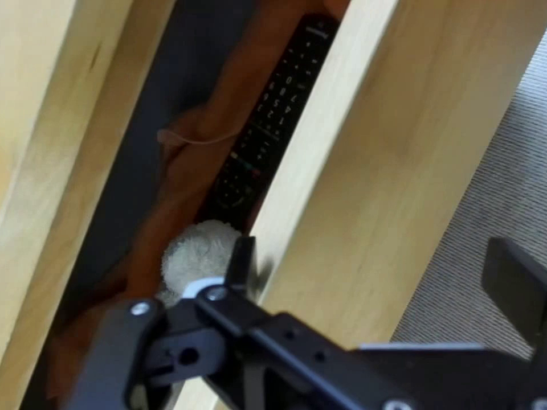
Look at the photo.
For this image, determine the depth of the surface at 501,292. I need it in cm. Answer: The depth is 14.5 centimetres.
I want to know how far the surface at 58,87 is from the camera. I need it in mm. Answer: Maybe 183 millimetres.
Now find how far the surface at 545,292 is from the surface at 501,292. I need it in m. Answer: Close to 0.024 metres.
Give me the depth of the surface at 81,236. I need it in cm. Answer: 23.7 centimetres or so.
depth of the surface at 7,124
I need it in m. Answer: That's 0.196 metres.
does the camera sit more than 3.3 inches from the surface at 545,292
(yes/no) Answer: Yes
